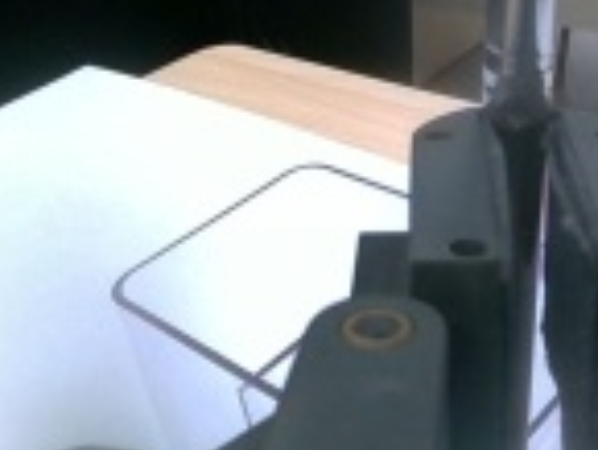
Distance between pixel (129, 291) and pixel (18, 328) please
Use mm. That's roughly 184 millimetres.
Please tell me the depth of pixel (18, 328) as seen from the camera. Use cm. Roughly 36.5 centimetres from the viewpoint.
